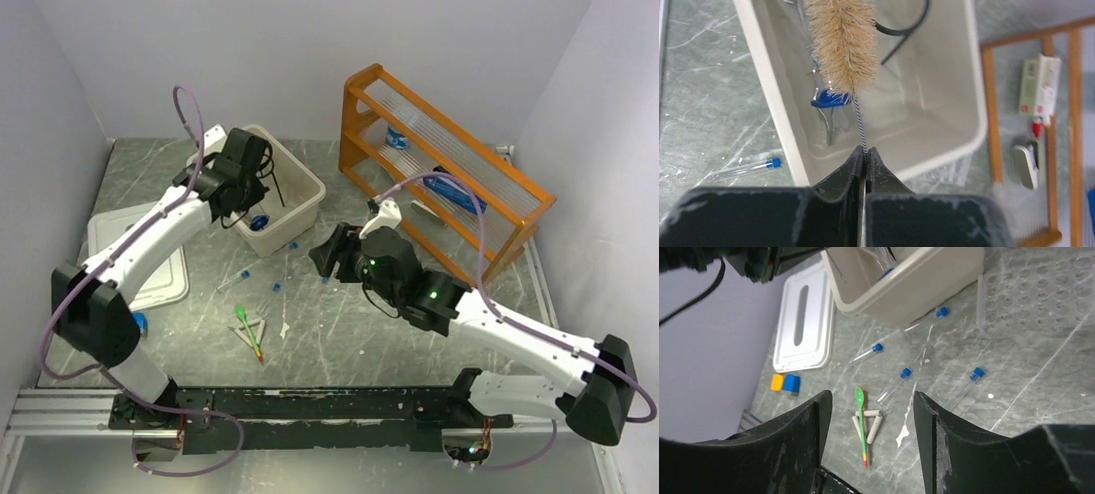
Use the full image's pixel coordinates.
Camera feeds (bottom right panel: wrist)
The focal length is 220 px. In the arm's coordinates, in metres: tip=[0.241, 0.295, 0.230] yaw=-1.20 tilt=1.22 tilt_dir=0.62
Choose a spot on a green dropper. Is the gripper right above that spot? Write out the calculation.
Green dropper: at (861, 422)
Going straight down, the gripper lands at: (962, 416)
Offset right in the image: about -0.174 m
Offset up in the image: about -0.005 m
Image right, in the arm's axes = (cos(yaw), sin(yaw)) = (cos(-1.20), sin(-1.20)) = (0.362, -0.932)
Image up, in the arm's axes = (-sin(yaw), cos(yaw)) = (0.932, 0.362)
Move = offset right * image right + offset up * image up = -0.174 * (0.362, -0.932) + (-0.005) * (0.932, 0.362) = (-0.068, 0.160) m
New position = tip + move = (0.241, 0.295) + (-0.068, 0.160) = (0.173, 0.455) m
Distance to move = sqrt((-0.068)^2 + 0.160^2) = 0.174 m
Lined up (within 0.02 m)? 0.174 >= 0.02, so no
